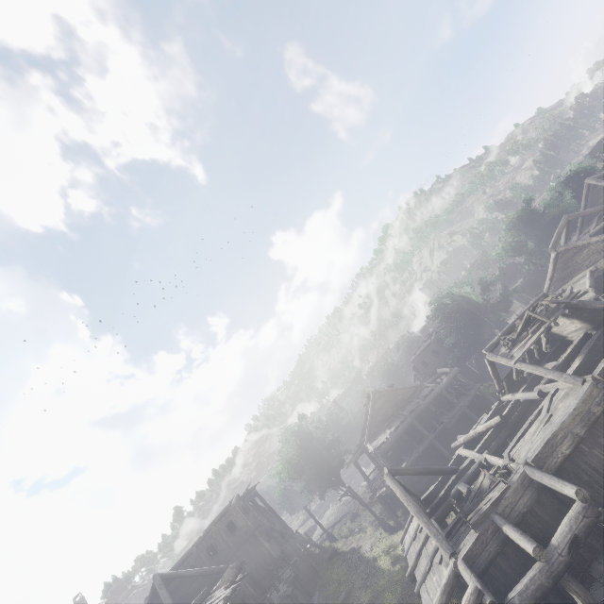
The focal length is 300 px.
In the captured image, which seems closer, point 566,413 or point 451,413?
point 566,413

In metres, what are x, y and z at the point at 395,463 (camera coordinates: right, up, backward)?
(8.97, -15.47, -28.86)

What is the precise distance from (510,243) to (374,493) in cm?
3776

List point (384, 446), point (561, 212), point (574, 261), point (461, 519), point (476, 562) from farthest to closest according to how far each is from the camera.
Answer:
1. point (561, 212)
2. point (384, 446)
3. point (574, 261)
4. point (461, 519)
5. point (476, 562)

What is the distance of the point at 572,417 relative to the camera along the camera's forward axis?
1234 centimetres

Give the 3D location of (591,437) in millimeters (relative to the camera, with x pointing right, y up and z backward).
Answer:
(11479, -5374, -11984)

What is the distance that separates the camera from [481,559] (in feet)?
37.2

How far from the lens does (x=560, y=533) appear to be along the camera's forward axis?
378 inches

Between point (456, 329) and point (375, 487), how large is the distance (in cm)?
1968

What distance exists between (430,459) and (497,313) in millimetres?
16478

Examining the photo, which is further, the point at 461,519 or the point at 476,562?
the point at 461,519

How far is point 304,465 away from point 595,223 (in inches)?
1598

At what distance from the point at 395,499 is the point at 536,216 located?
127 ft

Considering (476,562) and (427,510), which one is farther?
(427,510)

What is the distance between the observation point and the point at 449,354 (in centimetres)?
3775

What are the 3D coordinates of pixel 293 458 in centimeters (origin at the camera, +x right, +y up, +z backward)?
(-101, -1967, -3803)

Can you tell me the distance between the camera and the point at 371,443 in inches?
1180

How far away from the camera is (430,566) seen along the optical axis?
44.0ft

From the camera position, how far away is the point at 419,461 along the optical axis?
28.6 metres

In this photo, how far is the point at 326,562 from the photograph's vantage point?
29141 mm

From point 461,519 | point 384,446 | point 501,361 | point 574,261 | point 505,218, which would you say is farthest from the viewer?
point 505,218

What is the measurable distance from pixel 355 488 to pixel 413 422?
42520 millimetres

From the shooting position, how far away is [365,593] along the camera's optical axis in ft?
66.2
